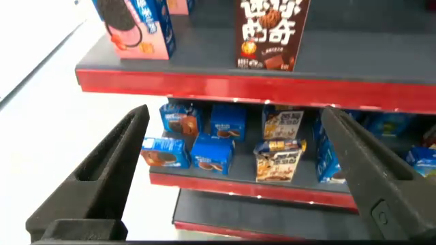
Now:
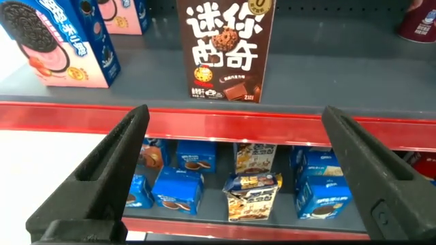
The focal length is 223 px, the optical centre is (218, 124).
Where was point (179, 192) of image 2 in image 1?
[214, 154]
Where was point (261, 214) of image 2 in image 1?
[285, 176]
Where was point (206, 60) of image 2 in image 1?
[252, 36]
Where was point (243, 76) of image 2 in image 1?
[281, 49]
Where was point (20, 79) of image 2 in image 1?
[101, 53]
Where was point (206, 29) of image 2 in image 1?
[255, 11]
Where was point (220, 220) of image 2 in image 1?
[248, 180]
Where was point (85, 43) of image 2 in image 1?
[156, 23]
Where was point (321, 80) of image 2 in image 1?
[347, 53]
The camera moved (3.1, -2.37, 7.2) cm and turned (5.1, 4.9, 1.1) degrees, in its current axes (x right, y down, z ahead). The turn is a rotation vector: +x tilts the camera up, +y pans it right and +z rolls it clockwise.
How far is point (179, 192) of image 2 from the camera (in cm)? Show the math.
Match in image 1: (214, 154)
Lens distortion: small
Without the rotation = (214, 154) rotated by (-5.1, -4.9, -1.1) degrees = (195, 175)
Disparity in y = 175 - 192 = -17 px
Pixels from centre = 175 - 124 = 51 px
Depth = (focal length * move down - pixels from centre * move ahead) / disparity = (223 * (-2.37) - 51 * 7.2) / (-17) = (-528.51 - 367.2) / (-17) = -895.71 / (-17) = 52.7 cm
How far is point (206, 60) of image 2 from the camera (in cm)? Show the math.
Match in image 1: (252, 36)
Lens distortion: small
Without the rotation = (252, 36) rotated by (-5.1, -4.9, -1.1) degrees = (231, 58)
Disparity in x = 231 - 206 = 25 px
Pixels from centre = 231 - 218 = 13 px
Depth = (focal length * move right - pixels from centre * move ahead) / disparity = (223 * 3.1 - 13 * 7.2) / 25 = (691.3 - 93.6) / 25 = 597.7 / 25 = 23.9 cm
